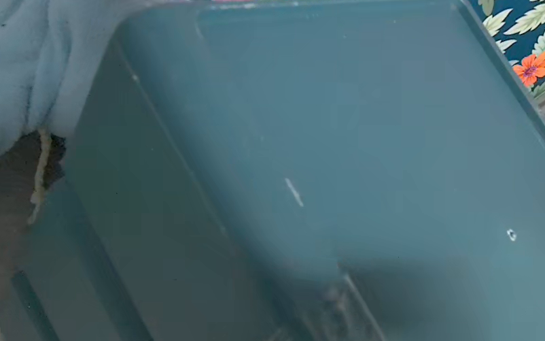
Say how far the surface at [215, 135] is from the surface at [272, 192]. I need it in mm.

18 millimetres

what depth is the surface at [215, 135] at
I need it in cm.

11.1 centimetres

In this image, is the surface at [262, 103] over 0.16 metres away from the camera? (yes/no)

no

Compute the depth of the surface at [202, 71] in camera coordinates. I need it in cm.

11.6 centimetres

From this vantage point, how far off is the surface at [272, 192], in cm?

10.9 centimetres

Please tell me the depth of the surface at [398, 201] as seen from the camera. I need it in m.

0.130 metres

